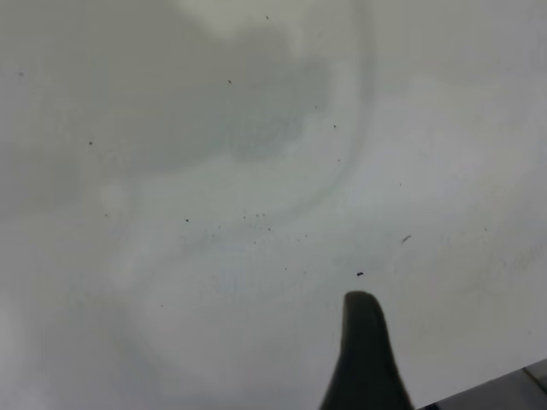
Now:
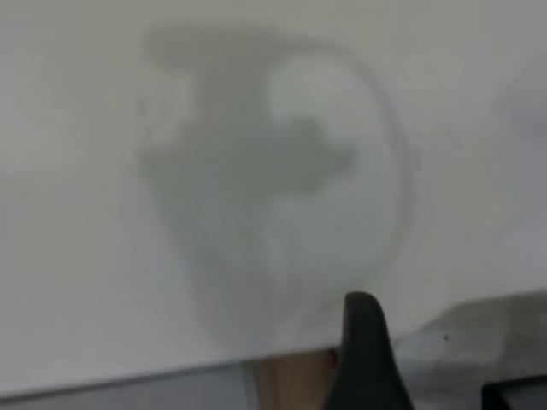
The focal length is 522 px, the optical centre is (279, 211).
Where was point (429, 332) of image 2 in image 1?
out of view
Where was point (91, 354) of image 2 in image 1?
out of view
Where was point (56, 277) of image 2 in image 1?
out of view
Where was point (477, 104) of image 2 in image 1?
[429, 203]
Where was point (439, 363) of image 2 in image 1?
out of view
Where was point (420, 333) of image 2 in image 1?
out of view
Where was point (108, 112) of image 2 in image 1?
out of view
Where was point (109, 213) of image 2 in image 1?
out of view
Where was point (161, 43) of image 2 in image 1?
out of view
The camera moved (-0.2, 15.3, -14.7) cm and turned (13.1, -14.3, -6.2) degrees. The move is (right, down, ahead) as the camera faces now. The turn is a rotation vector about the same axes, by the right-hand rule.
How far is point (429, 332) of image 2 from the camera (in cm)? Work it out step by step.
In image 1: out of view, so can't triangulate
Depth ≈ 45.3 cm
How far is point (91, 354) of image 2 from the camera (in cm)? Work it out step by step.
In image 1: out of view, so can't triangulate
Depth ≈ 45.0 cm
